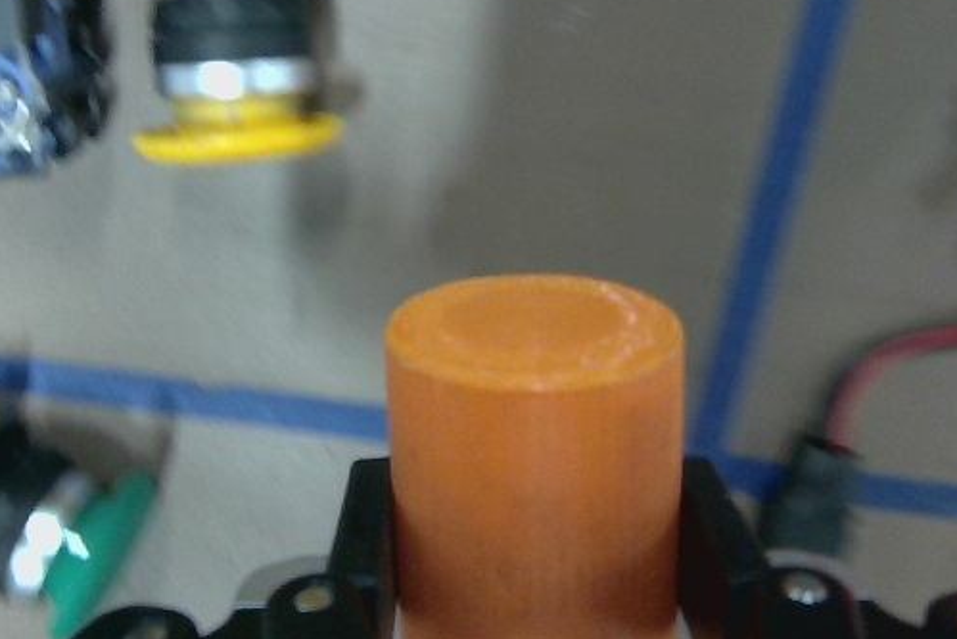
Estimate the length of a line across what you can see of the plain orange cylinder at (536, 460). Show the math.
True size ≈ 3.9 cm
Opposite edges: (392, 460), (681, 460)
Size in pixels = 681 - 392 = 289 px
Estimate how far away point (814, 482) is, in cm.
20.7
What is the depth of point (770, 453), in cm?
21.8
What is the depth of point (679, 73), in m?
0.19
